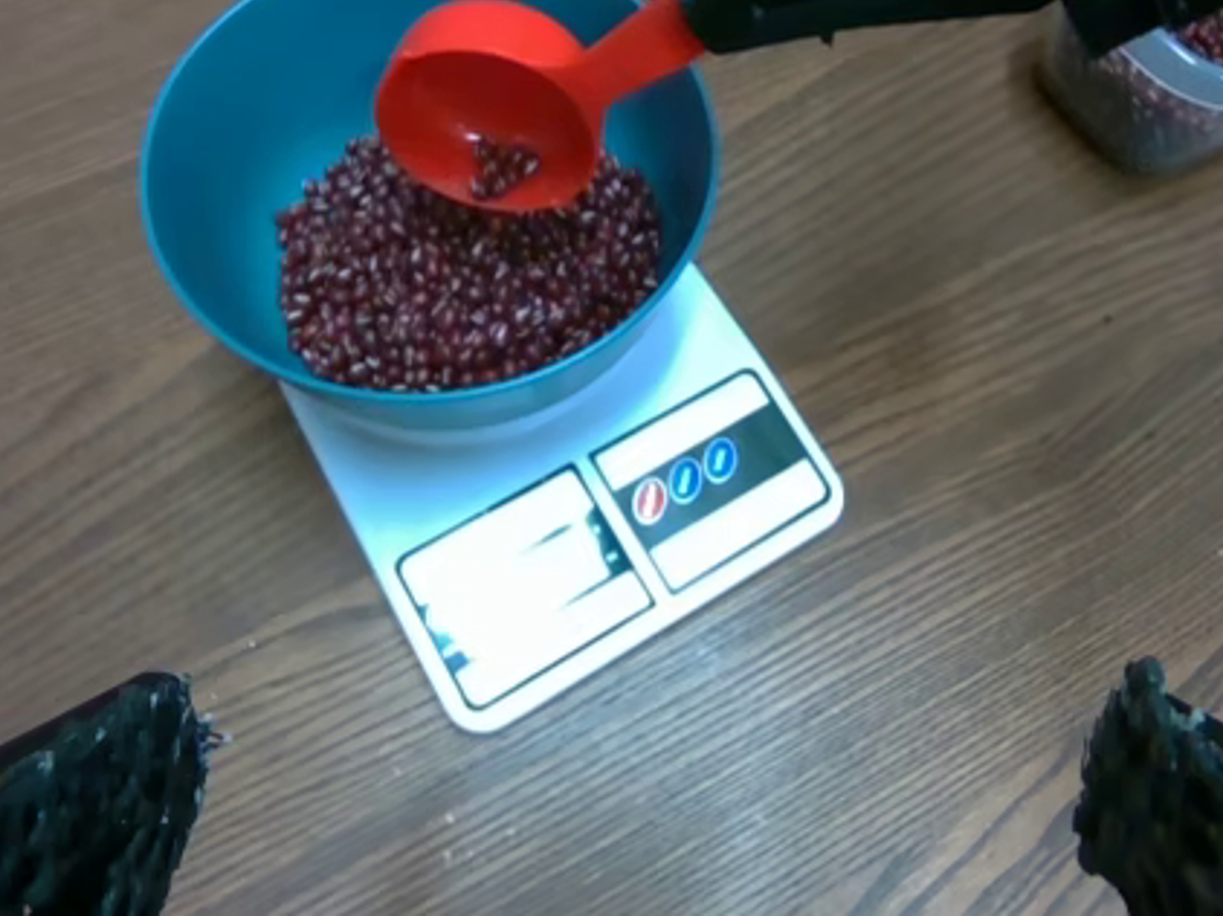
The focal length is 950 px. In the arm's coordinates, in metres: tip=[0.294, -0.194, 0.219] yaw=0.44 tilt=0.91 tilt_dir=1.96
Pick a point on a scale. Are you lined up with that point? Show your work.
Scale: at (598, 555)
Going straight down, the gripper lands at: (614, 816)
Gap right in the picture ~ -0.008 m
Gap up in the picture ~ 0.079 m
Picture right, in the arm's axes = (cos(yaw), sin(yaw)) = (cos(0.44), sin(0.44)) = (0.905, 0.426)
Picture up, in the arm's axes = (-sin(yaw), cos(yaw)) = (-0.426, 0.905)
Move = gap right * picture right + gap up * picture up = -0.008 * (0.905, 0.426) + 0.079 * (-0.426, 0.905) = (-0.041, 0.068) m
Goal = tip + move = (0.294, -0.194) + (-0.041, 0.068) = (0.253, -0.126) m
Length of the move = sqrt((-0.041)**2 + 0.068**2) = 0.079 m
Lined up (within 0.02 m)? 0.079 >= 0.02, so no
